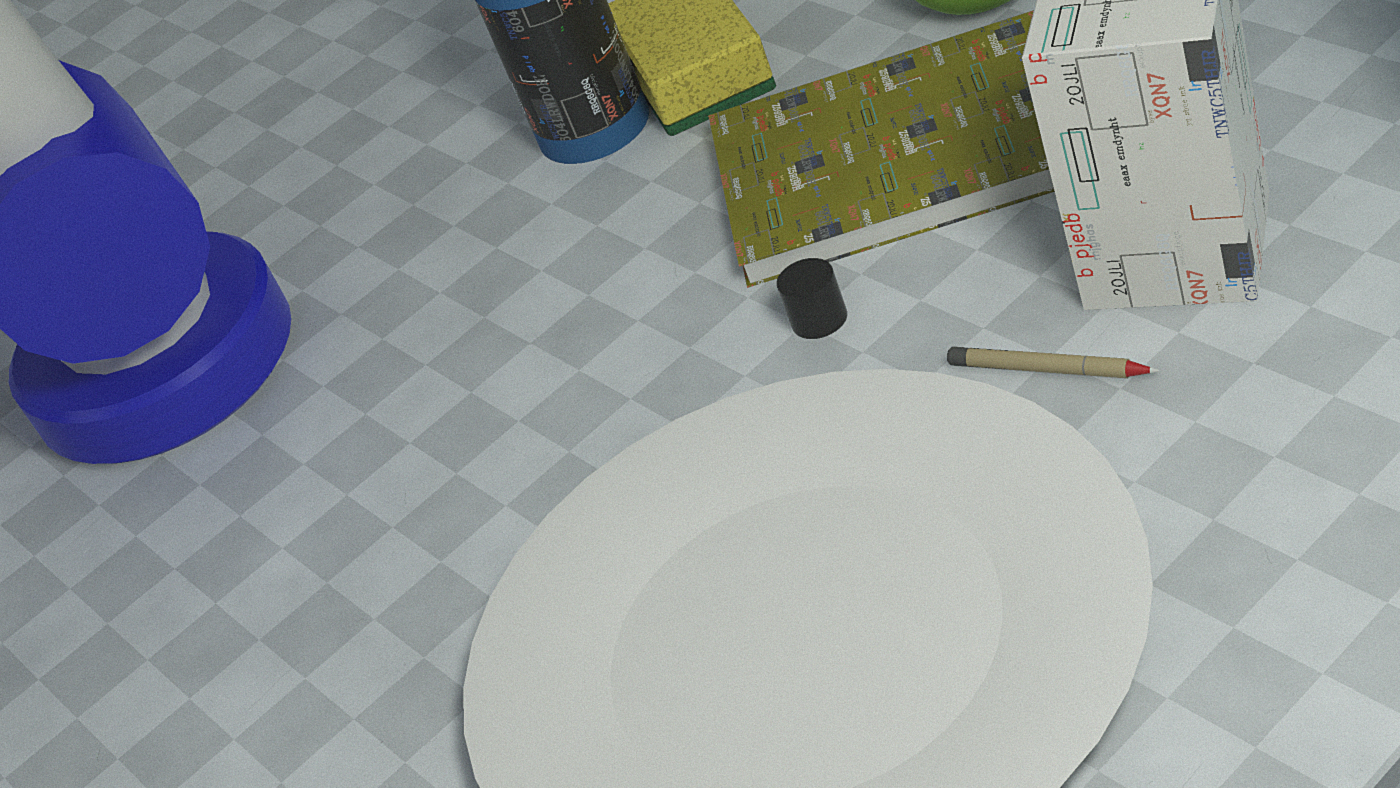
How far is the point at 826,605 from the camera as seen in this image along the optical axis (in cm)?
79.8

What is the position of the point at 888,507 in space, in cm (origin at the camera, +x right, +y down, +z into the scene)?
(7.3, 4.4, 82.5)

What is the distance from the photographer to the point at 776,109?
3.367ft

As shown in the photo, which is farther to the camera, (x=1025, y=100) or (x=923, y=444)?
(x=1025, y=100)

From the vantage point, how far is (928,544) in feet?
2.64

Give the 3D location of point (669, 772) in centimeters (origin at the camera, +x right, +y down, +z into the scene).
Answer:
(-1.1, 13.5, 76.3)

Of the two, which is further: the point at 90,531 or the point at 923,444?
the point at 90,531

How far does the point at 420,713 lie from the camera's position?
827mm

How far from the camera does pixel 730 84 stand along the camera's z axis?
1.05 meters

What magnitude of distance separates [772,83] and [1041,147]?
171 millimetres

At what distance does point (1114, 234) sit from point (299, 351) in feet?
1.31

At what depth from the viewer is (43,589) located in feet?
3.12

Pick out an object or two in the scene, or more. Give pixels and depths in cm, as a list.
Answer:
- sponge (692, 57): 104.7 cm
- box (1151, 148): 81.1 cm

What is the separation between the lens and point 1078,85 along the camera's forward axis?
799 millimetres

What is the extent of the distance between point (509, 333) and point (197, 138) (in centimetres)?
31.5

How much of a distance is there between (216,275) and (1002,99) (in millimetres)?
382

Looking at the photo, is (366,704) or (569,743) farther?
(366,704)

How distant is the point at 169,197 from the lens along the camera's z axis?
942 millimetres
